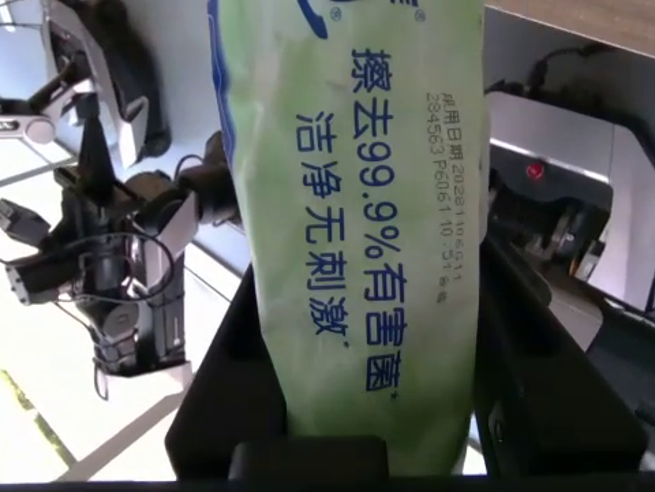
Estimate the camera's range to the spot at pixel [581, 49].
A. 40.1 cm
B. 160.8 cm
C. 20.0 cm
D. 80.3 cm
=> D
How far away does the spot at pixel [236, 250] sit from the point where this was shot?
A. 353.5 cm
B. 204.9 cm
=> B
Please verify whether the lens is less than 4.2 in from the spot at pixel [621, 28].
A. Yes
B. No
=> B
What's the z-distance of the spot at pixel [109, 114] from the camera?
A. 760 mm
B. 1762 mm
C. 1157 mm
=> B
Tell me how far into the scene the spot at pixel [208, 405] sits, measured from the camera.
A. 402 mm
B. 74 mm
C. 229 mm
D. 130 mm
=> B
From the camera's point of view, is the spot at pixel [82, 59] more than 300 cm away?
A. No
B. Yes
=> A
